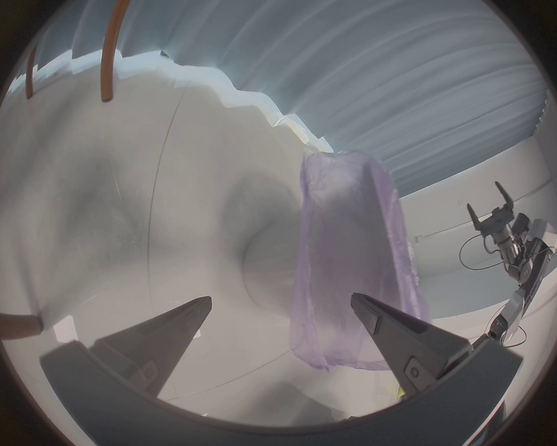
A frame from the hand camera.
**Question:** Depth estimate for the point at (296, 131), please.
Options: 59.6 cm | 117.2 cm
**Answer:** 59.6 cm

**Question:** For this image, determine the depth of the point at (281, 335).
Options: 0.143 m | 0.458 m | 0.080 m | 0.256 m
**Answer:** 0.256 m

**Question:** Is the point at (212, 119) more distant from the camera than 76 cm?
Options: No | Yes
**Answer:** No

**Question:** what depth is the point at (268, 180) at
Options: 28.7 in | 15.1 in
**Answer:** 15.1 in

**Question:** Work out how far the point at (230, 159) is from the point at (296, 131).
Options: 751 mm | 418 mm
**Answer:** 418 mm

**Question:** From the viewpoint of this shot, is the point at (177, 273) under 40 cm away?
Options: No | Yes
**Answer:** Yes

